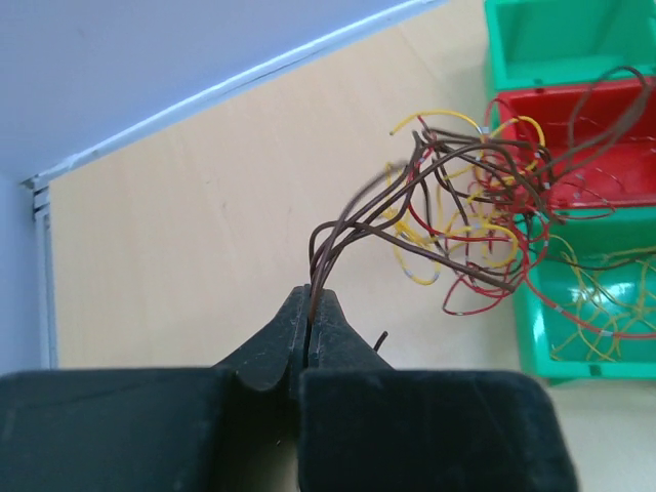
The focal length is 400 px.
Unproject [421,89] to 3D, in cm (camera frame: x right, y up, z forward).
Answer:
(10.6, 18.9, 46.5)

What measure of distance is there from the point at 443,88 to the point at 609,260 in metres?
0.255

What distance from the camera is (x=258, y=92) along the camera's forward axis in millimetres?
514

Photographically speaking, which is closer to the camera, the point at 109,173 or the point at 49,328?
the point at 49,328

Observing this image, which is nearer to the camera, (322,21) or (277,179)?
(277,179)

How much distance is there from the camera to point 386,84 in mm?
478

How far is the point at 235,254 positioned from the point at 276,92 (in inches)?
8.77

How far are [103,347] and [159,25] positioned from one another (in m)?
0.363

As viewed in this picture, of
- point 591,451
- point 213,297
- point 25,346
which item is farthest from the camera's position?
point 25,346

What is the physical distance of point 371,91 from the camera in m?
0.479

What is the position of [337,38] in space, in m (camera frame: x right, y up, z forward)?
(0.009, 0.284, 0.531)

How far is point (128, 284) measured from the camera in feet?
1.442

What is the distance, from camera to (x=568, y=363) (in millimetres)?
256

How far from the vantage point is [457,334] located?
35.2cm

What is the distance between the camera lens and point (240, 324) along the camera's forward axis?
396 millimetres

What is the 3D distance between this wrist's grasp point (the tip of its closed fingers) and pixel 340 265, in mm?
250

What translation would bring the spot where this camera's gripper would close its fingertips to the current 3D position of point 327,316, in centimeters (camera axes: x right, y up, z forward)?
(0.5, -0.2, -3.8)

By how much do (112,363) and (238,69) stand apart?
0.392m

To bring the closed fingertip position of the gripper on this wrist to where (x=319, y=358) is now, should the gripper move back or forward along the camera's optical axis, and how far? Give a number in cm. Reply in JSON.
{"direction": "back", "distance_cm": 6.7}

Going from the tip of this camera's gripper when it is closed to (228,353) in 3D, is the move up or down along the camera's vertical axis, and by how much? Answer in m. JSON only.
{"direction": "down", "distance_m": 0.082}

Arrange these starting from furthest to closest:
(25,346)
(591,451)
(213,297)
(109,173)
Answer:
(109,173)
(25,346)
(213,297)
(591,451)

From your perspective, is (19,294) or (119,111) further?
(119,111)

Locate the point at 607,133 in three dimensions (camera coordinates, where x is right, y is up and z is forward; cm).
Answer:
(24.7, 10.5, 35.5)

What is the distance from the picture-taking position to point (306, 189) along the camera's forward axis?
442mm

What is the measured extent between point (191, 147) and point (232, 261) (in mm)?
175

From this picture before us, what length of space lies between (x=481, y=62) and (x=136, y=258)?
1.499ft

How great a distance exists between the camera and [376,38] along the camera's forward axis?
1.680ft
